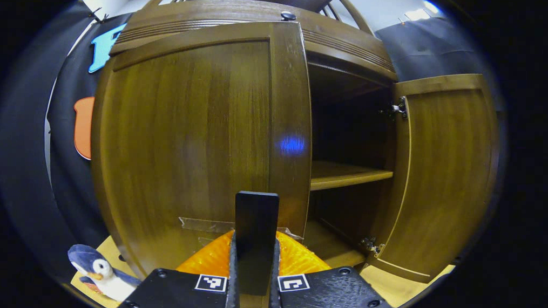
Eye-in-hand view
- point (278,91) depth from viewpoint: 5.4 in.
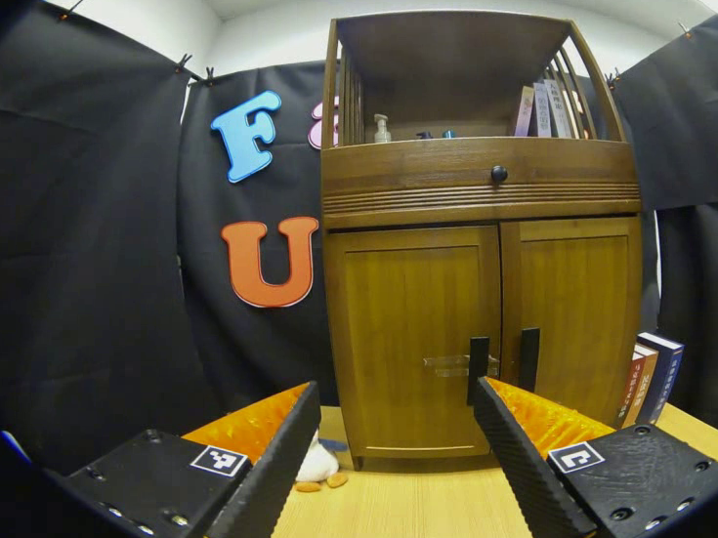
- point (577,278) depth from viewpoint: 15.8 in.
